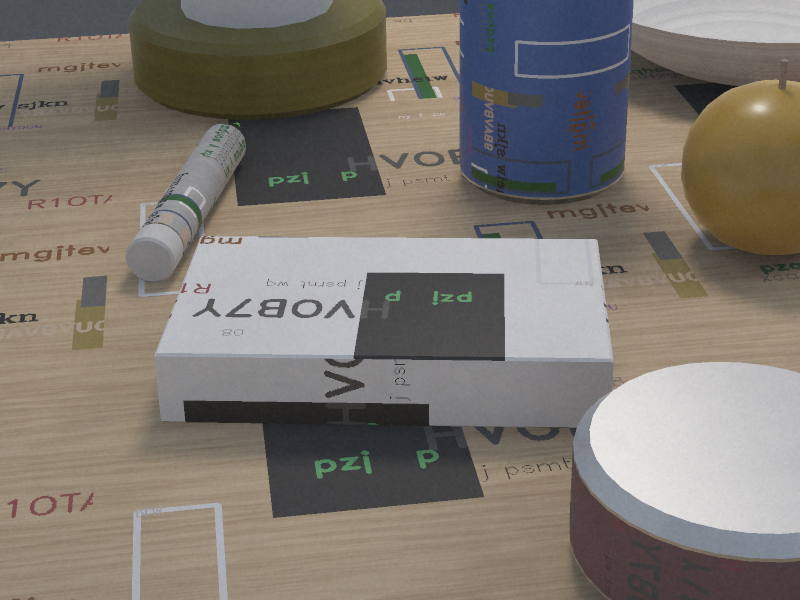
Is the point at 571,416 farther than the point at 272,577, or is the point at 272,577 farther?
the point at 571,416

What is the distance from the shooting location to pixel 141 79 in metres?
0.69

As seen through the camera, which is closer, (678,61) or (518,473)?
(518,473)

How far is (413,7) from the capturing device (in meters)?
3.53

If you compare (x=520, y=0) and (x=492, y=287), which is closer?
(x=492, y=287)

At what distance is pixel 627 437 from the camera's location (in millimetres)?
382

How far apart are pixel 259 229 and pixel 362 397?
144 millimetres

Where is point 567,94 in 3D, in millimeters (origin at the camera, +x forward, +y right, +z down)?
(564, 62, -76)

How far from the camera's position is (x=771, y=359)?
48.3 cm

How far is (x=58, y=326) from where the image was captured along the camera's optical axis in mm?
511

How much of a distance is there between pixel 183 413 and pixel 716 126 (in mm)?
210

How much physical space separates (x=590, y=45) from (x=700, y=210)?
7.5cm

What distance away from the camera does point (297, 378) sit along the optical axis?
44.6 centimetres

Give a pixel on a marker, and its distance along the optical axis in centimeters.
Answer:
(186, 204), 55.6 centimeters

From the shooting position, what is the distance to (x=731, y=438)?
38.1cm

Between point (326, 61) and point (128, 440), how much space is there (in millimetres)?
268

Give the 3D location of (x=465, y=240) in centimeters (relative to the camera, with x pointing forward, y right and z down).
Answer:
(50.8, 2.2, -2.0)

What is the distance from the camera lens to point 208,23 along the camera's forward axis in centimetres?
68.0
